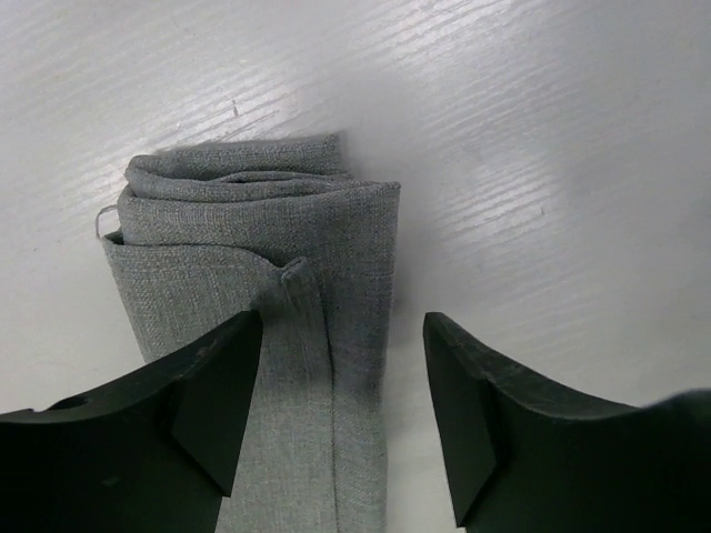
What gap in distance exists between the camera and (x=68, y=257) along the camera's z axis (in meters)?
0.17

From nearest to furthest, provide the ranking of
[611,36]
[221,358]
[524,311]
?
[221,358] → [611,36] → [524,311]

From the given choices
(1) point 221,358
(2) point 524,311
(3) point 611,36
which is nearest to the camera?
(1) point 221,358

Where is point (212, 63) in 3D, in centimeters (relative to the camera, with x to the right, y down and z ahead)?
(-4.7, -6.8, 14.0)

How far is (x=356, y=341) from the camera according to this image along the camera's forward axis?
0.16m

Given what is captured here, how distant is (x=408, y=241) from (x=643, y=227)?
0.09 meters

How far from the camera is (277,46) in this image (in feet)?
0.45

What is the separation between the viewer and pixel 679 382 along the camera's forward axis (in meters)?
0.18

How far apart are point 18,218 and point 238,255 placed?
0.299 feet

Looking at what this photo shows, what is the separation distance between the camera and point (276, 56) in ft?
0.46

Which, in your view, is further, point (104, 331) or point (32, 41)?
point (104, 331)

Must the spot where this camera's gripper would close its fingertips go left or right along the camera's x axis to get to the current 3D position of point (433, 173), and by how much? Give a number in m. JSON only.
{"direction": "right", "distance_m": 0.032}

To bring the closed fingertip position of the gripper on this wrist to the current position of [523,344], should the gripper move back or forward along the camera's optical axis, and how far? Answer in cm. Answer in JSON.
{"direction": "forward", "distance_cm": 2.7}

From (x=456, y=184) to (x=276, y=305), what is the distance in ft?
0.25

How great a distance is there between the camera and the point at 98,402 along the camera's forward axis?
74mm

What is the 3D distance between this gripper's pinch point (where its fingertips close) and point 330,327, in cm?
1.0

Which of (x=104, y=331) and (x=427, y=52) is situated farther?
(x=104, y=331)

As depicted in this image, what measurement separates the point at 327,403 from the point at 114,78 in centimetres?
13.7

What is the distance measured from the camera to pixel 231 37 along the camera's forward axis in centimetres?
13.7

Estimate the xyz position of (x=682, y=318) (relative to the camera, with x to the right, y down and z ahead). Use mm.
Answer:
(129, 18, 170)

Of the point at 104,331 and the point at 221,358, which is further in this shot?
the point at 104,331

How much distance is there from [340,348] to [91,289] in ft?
0.33

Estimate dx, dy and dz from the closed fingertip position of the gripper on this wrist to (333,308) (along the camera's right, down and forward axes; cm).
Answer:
(-0.3, -0.4, 0.4)

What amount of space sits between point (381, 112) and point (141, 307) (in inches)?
4.16

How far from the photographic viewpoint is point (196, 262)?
14.2cm

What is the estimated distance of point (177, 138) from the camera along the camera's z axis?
0.488 feet

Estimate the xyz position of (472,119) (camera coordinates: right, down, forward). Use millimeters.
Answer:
(38, -51, 145)
